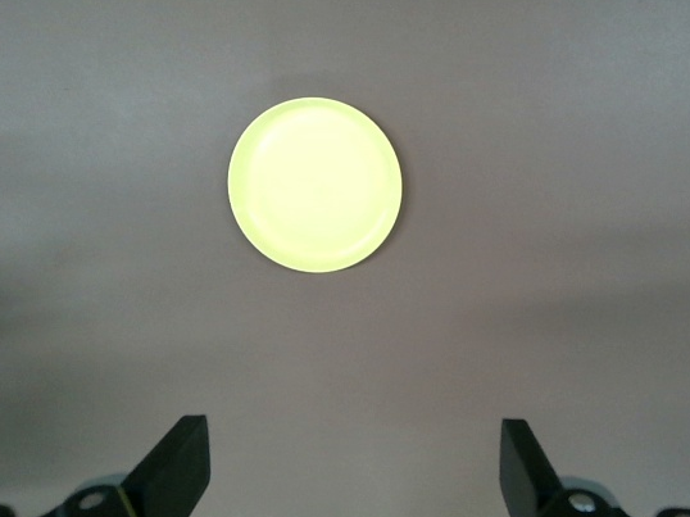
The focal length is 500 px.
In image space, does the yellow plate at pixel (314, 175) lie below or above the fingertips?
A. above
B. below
A.
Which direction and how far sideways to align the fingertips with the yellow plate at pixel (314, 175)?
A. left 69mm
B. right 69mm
A.
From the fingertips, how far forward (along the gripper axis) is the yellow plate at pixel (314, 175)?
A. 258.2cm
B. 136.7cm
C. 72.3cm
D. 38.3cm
D.
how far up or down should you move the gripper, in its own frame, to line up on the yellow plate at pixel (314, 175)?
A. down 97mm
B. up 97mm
B.
